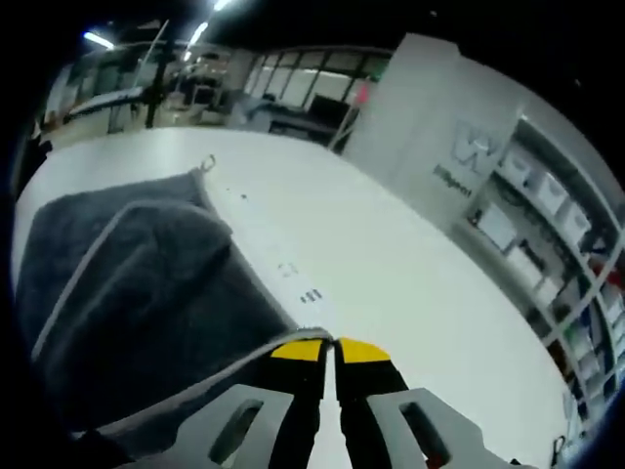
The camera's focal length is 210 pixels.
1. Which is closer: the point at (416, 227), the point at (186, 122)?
The point at (416, 227)
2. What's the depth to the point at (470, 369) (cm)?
20.4 centimeters
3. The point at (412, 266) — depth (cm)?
36.0 centimeters
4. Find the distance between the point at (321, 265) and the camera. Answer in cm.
26.2 centimeters
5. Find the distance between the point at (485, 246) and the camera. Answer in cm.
139.7 centimeters
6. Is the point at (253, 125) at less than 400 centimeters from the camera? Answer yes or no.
Yes
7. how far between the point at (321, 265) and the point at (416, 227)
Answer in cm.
39.7 centimeters
